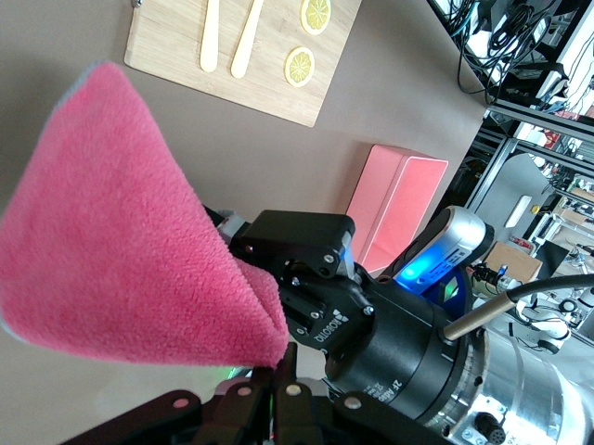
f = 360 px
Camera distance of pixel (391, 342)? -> Estimated at 21.9cm.
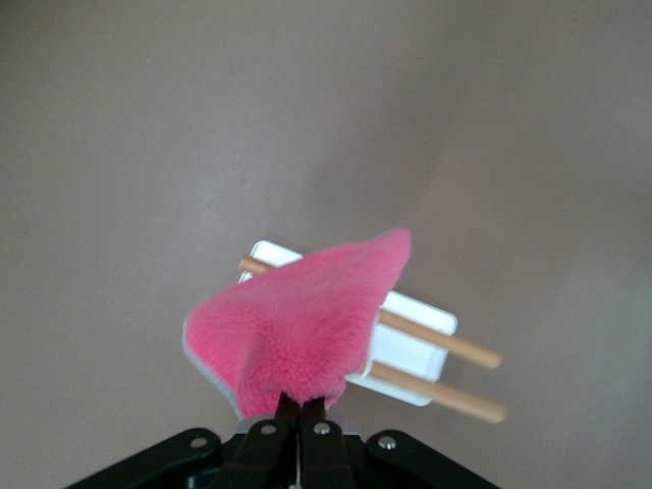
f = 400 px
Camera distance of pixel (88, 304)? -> Estimated at 39.1cm.
